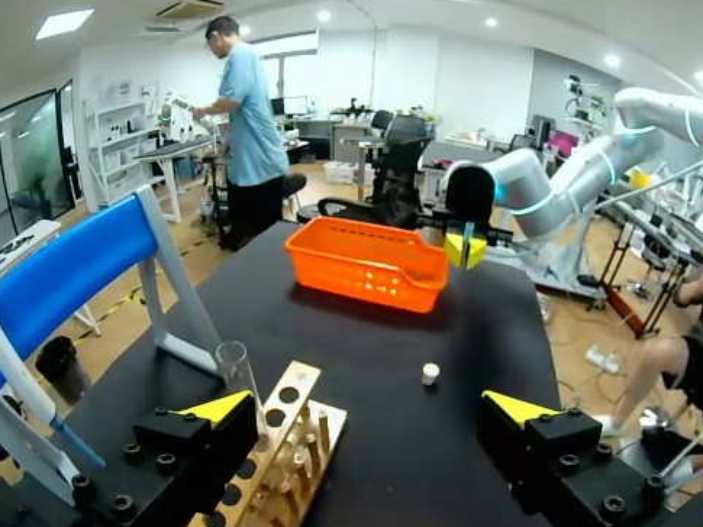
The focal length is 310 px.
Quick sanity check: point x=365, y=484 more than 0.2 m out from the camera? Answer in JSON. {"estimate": true}
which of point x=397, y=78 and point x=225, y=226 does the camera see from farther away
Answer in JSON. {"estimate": "point x=397, y=78"}
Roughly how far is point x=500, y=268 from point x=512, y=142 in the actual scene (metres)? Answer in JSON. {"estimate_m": 4.14}
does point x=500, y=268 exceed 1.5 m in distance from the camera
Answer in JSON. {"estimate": false}
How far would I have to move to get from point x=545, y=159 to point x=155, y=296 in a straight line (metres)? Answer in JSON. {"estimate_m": 4.87}
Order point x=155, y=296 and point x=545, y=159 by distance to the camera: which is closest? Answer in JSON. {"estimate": "point x=155, y=296"}
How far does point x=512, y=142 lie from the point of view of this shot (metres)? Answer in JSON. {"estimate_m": 3.84}
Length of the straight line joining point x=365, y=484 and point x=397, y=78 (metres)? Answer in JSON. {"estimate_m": 5.28}
